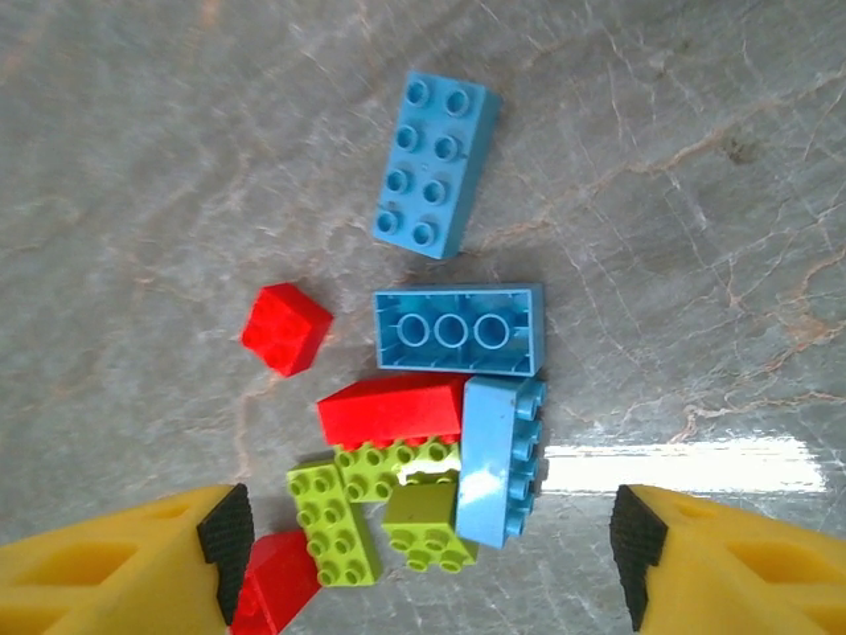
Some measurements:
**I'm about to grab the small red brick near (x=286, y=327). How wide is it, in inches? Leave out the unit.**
1.4

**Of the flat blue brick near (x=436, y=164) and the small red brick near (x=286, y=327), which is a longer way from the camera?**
small red brick

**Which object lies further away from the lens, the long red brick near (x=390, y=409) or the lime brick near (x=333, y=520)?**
lime brick

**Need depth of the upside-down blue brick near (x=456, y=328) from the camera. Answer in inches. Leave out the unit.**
7.9

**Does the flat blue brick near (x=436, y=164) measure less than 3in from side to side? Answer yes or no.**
Yes.

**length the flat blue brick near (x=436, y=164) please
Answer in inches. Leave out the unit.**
2.5

